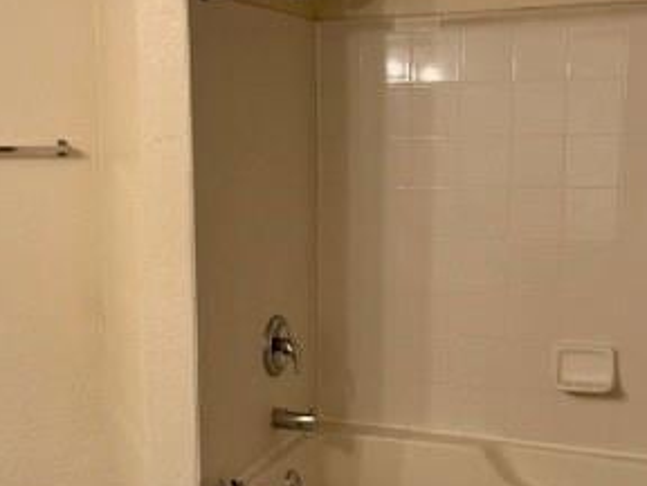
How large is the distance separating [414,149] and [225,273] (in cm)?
76

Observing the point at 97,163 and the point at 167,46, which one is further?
the point at 97,163

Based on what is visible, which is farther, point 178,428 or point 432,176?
point 432,176

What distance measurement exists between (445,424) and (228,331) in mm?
835

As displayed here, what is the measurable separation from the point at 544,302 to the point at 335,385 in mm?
707

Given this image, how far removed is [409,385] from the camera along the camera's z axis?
2.96 m

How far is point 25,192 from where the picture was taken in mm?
2592

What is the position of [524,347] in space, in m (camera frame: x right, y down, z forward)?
(0.58, 0.31, 2.81)

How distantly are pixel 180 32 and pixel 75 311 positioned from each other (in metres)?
0.90

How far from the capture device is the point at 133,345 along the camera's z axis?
2430mm

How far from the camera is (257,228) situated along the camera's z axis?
2.60 metres

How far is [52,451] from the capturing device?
8.86ft

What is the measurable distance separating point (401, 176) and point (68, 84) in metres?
0.99

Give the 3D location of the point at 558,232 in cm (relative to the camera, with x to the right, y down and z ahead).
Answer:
(66, -3, 274)

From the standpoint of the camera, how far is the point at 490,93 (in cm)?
276

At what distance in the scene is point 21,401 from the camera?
2.65m

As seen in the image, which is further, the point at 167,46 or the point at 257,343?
the point at 257,343

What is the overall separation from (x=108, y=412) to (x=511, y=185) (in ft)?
4.32

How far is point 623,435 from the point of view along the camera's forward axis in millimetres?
2735

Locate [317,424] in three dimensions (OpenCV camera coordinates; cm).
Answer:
(-2, 56, 297)

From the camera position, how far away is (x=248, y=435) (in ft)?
8.39
